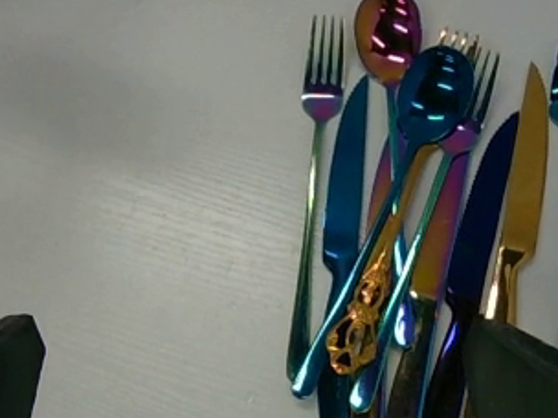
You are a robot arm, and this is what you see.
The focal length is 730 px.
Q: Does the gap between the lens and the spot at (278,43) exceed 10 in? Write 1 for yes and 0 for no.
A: 1
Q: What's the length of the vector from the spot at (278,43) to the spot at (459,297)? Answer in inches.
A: approx. 7.4 in
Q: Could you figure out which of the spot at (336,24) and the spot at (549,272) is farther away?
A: the spot at (336,24)
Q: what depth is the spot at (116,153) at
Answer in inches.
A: approx. 16.9 in
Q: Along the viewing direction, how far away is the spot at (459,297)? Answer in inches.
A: approx. 14.8 in
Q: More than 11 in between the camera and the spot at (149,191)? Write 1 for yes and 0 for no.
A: 1
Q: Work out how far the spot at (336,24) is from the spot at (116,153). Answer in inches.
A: approx. 6.1 in
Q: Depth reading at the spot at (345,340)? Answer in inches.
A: approx. 14.5 in
